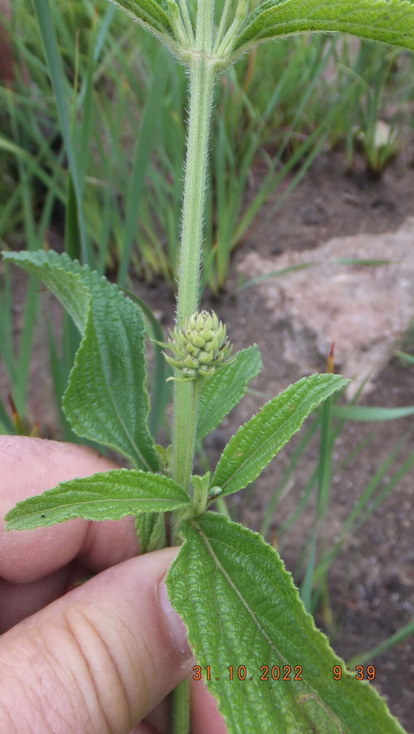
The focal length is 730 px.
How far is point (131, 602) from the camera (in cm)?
13.6
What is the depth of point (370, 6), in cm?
10.2
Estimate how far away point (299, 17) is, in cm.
10.7
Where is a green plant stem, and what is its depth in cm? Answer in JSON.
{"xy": [191, 267], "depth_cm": 11.2}
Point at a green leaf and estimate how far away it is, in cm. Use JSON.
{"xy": [98, 498], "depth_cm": 10.7}
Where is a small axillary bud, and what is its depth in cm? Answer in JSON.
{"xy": [198, 347], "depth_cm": 10.1}
